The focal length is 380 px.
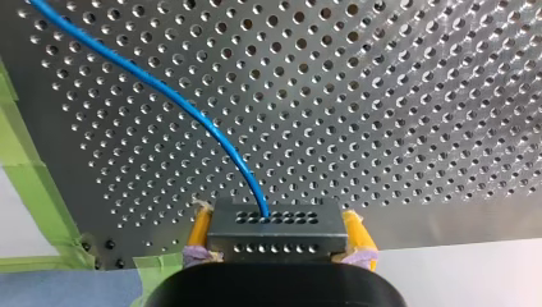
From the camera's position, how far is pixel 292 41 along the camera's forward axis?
0.998 feet

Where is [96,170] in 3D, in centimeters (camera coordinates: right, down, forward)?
(-17.3, 0.6, 37.9)

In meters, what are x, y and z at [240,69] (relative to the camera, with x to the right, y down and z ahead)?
(-0.026, -0.078, 0.318)

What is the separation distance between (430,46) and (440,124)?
7.2 centimetres

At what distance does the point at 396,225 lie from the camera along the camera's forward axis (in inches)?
16.01

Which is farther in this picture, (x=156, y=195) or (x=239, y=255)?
(x=156, y=195)

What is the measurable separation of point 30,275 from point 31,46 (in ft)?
1.085

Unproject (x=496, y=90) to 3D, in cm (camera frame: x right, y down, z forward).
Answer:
(18.9, -6.2, 32.6)

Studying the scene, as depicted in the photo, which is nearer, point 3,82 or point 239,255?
point 239,255

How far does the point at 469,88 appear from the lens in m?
0.321

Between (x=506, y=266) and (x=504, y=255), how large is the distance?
21 mm

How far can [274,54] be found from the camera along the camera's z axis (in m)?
0.310

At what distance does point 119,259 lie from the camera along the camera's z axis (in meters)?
0.447

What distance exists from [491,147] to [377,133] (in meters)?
0.105

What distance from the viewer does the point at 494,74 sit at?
1.031ft

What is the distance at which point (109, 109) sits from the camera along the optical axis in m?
0.341

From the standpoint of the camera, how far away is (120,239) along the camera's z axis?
430 millimetres

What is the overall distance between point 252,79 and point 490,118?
0.683 feet

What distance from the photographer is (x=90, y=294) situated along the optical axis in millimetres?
526

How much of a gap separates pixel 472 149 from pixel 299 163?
0.516 ft

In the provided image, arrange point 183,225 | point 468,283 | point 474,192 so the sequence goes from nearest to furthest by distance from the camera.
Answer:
point 474,192, point 183,225, point 468,283

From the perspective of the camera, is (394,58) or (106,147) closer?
(394,58)

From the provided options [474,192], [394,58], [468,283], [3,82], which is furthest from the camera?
[468,283]
